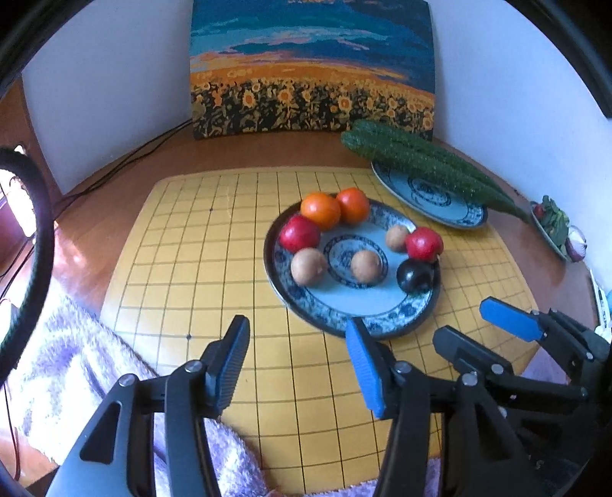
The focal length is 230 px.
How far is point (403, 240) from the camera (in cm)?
18.5
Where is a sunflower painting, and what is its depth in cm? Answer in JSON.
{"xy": [272, 64], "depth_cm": 29.6}
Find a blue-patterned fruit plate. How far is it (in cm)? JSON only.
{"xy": [389, 313], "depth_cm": 15.9}
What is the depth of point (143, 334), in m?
0.143
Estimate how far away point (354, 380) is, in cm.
13.5
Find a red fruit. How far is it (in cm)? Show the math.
Location: (300, 233)
Edge pixels: (284, 225), (316, 247)
Size in the image = √((316 - 284)² + (247 - 225)²) = 39 px
True size ≈ 2.9 cm
Depth = focal length · true size / size in the image = 230 · 2.9 / 39 = 17.1 cm
